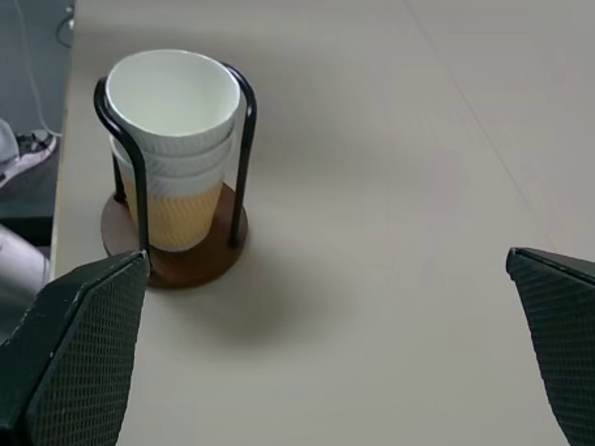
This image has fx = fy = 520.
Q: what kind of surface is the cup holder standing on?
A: a plain, pale tabletop
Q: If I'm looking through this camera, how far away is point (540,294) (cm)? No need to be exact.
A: 9 cm
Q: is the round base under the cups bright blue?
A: no, it's brown
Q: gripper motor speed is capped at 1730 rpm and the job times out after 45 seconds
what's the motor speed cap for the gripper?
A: 1730 rpm
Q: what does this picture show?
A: a stack of paper cups sits in a holder with black rods and a round brown base on a pale tabletop, with dark gripper fingers at the edges.
